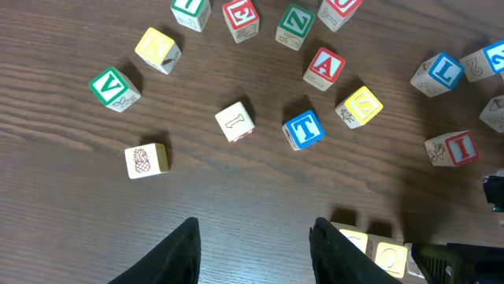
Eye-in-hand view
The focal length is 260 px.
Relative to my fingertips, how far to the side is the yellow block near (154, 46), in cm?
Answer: left: 9.9
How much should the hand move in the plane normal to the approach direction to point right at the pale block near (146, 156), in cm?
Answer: left: 10.4, then down: 4.9
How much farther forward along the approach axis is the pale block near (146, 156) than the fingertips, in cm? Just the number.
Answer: 14.5
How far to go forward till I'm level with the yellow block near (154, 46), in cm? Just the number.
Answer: 20.2
